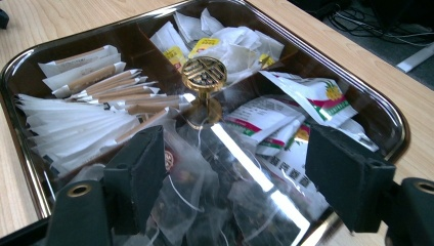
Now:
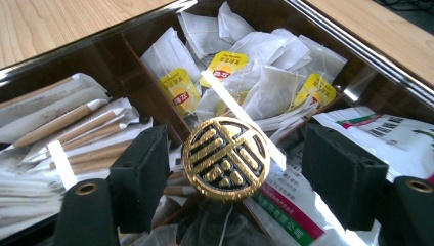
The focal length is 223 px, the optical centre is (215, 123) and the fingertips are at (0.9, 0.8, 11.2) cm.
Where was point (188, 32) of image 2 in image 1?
[181, 25]
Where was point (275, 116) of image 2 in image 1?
[236, 72]
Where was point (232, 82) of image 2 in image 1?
[209, 52]
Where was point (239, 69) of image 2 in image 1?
[213, 45]
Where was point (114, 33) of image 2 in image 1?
[131, 22]
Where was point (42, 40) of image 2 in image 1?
[64, 33]
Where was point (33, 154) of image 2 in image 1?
[77, 93]
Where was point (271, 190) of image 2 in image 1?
[234, 118]
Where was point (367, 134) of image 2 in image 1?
[288, 79]
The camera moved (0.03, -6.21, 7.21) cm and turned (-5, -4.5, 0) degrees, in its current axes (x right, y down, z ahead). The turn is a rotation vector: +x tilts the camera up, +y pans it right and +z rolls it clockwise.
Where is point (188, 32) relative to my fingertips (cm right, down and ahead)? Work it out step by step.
Match in image 1: (181, 25)
Lens distortion: small
Without the rotation = (181, 25) rotated by (5, 4.5, 0) degrees = (198, 2)
Disparity in y = 2 - 32 = -30 px
Pixels from centre = 2 - 123 = -121 px
Depth = (focal length * move down - pixels from centre * move ahead) / disparity = (223 * (-6.21) - (-121) * 7.21) / (-30) = (-1384.83 - (-872.41)) / (-30) = -512.42 / (-30) = 17.1 cm
Right of the camera = (x - centre x) * depth / focal length = (188 - 215) * 17.1 / 223 = -2.1 cm
Down from the camera = (y - centre y) * depth / focal length = (32 - 123) * 17.1 / 223 = -7.0 cm
From the fingertips = (right, down, depth) - fingertips = (-2.1, -7.0, 17.1) - (0.9, 0.8, 11.2) = (-3.0, -7.8, 5.9) cm
Would closing now pinch that exact spot? no
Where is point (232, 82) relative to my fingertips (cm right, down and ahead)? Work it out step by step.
Match in image 1: (209, 52)
Lens distortion: small
Without the rotation = (209, 52) rotated by (5, 4.5, 0) degrees = (227, 30)
Disparity in y = 30 - 82 = -52 px
Pixels from centre = 30 - 123 = -93 px
Depth = (focal length * move down - pixels from centre * move ahead) / disparity = (223 * (-6.21) - (-93) * 7.21) / (-52) = (-1384.83 - (-670.53)) / (-52) = -714.3 / (-52) = 13.7 cm
Right of the camera = (x - centre x) * depth / focal length = (232 - 215) * 13.7 / 223 = 1.0 cm
Down from the camera = (y - centre y) * depth / focal length = (82 - 123) * 13.7 / 223 = -2.5 cm
From the fingertips = (right, down, depth) - fingertips = (1.0, -2.5, 13.7) - (0.9, 0.8, 11.2) = (0.1, -3.3, 2.5) cm
Would closing now pinch that exact spot? no
